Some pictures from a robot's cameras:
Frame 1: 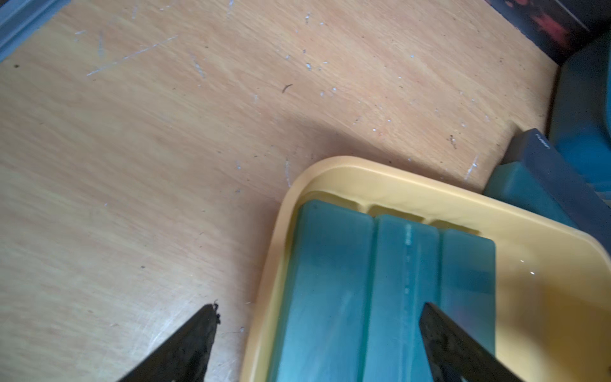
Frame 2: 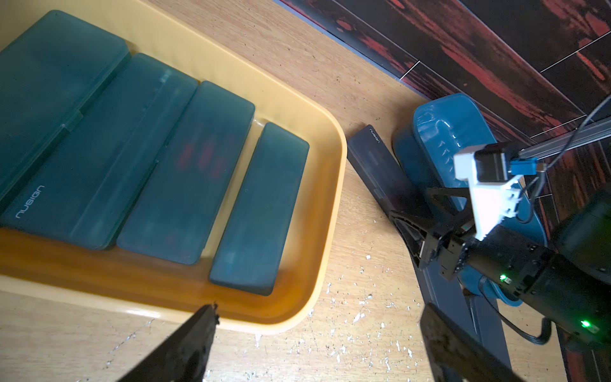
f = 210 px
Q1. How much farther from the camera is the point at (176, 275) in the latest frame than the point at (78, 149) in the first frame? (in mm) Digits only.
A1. 41

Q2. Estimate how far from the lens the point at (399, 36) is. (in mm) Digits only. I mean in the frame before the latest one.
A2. 297

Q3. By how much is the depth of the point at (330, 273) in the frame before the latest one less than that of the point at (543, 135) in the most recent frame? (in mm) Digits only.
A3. 462

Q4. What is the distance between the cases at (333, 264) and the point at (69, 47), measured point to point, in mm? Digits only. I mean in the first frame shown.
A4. 284

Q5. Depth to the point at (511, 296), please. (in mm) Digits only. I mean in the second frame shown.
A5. 215

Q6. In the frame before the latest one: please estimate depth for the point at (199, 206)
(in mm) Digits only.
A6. 193

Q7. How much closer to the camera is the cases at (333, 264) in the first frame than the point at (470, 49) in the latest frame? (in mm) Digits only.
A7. 274

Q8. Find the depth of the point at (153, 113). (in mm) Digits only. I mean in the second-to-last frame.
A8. 195

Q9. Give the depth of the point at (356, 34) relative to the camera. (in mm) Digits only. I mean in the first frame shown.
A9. 276

